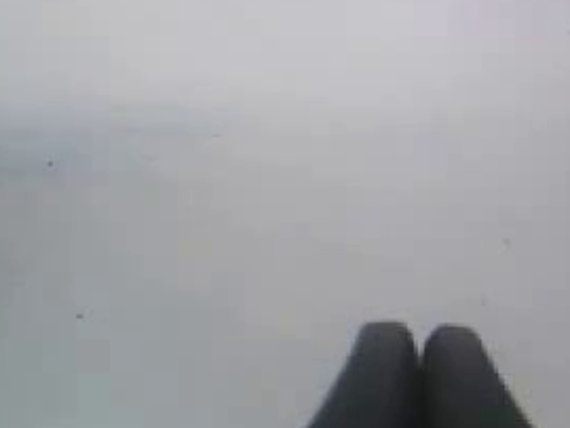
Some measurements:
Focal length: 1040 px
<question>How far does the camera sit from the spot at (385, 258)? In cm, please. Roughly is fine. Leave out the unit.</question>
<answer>42</answer>
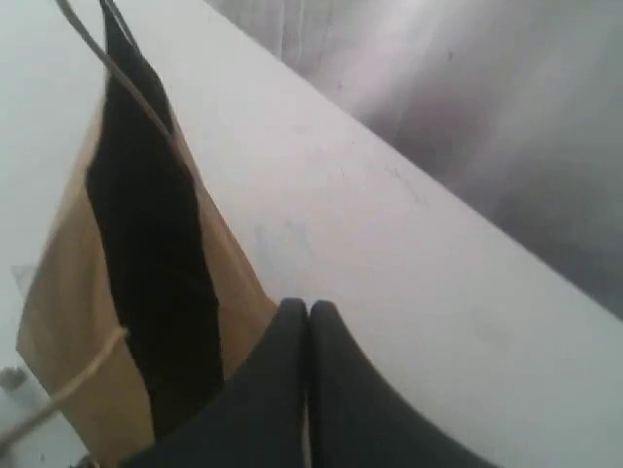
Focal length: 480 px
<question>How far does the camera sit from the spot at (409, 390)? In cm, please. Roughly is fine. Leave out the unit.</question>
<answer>45</answer>
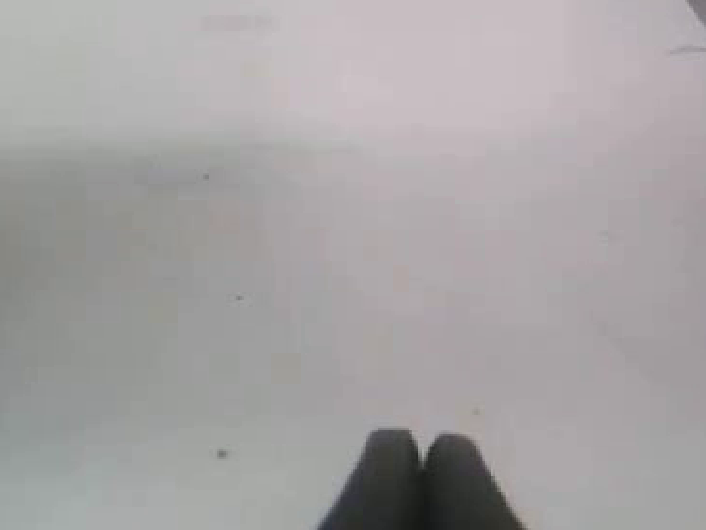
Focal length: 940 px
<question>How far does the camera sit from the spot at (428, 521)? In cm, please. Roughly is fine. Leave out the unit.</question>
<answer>9</answer>
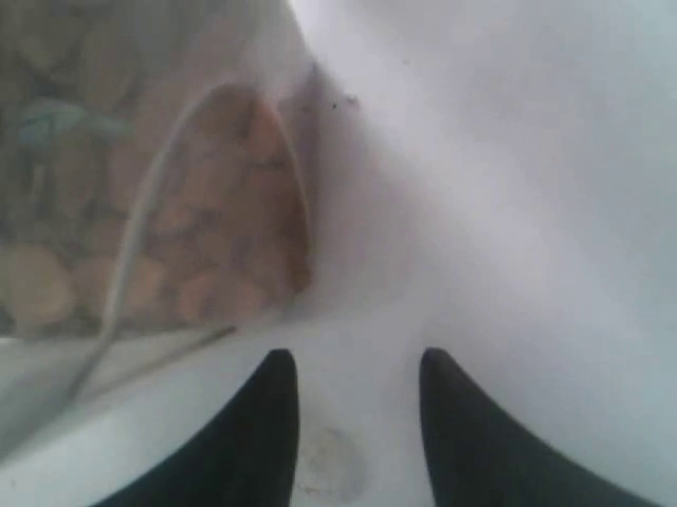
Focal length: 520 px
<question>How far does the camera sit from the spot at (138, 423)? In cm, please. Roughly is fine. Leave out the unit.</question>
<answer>16</answer>
